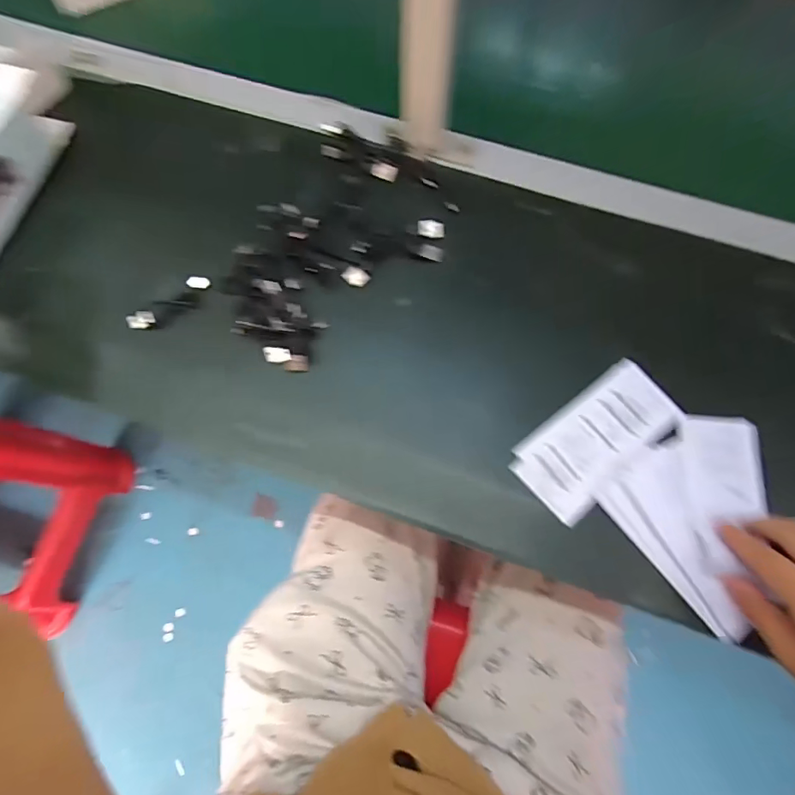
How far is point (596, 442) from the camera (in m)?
0.35
